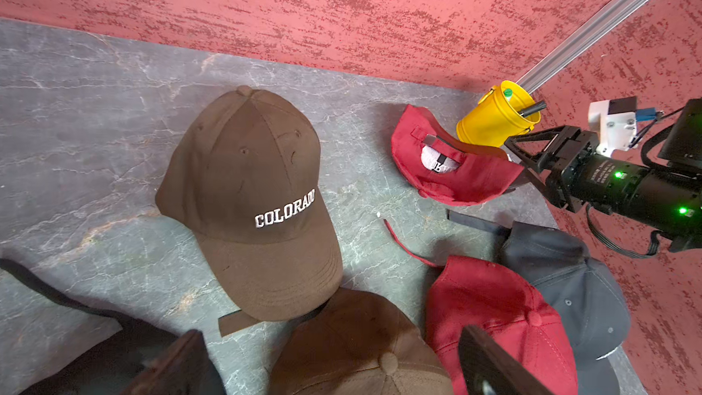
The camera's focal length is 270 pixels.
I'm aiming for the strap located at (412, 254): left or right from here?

right

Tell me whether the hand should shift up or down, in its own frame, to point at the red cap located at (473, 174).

down

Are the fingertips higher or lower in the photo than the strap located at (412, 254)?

lower

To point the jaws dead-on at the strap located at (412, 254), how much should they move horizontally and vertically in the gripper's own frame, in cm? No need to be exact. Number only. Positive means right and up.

12, -18

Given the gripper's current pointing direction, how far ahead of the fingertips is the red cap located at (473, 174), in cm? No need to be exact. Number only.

35

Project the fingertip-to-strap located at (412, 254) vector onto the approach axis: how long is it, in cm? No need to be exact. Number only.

25

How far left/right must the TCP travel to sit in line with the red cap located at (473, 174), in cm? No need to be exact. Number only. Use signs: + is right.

23

